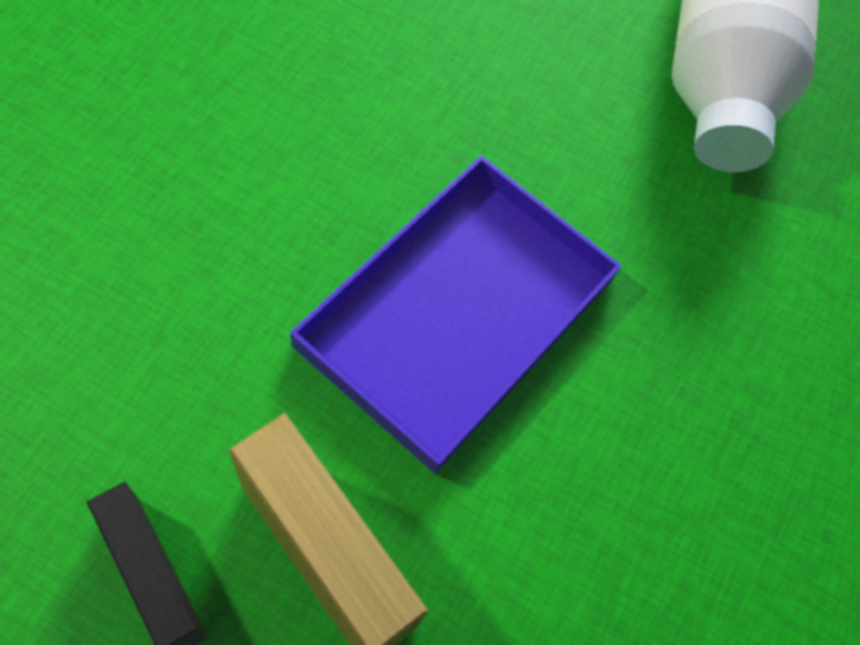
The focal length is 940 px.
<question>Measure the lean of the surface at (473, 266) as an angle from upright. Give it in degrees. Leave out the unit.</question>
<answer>90</answer>
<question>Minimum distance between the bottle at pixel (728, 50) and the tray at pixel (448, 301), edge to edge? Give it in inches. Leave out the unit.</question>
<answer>2.3</answer>
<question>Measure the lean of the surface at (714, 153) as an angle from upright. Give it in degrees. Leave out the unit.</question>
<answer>0</answer>
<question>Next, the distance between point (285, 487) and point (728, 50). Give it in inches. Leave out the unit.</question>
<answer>9.5</answer>
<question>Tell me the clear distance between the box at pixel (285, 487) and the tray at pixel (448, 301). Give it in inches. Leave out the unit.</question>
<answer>1.2</answer>
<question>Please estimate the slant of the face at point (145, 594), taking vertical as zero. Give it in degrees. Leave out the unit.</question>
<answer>90</answer>
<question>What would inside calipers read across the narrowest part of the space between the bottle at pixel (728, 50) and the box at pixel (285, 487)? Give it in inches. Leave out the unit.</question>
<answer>7.8</answer>
